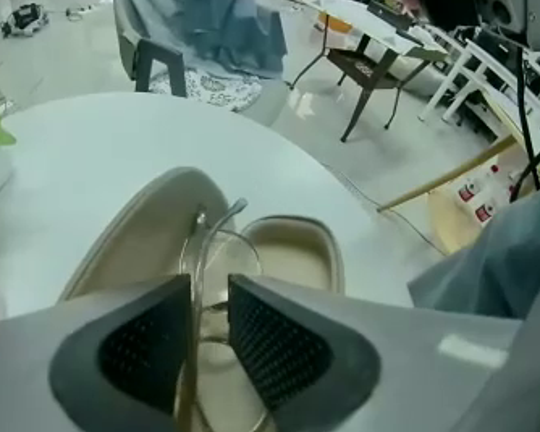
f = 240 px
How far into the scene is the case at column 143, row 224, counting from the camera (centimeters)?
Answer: The depth is 11.7 centimeters.
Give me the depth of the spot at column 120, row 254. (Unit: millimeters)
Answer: 107 millimeters from the camera.
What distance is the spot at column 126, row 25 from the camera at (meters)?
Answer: That's 0.359 meters.
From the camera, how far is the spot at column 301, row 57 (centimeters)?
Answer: That's 189.2 centimeters.
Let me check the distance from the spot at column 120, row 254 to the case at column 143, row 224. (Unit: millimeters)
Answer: Approximately 20 millimeters.
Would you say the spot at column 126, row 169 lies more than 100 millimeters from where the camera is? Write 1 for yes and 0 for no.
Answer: 1
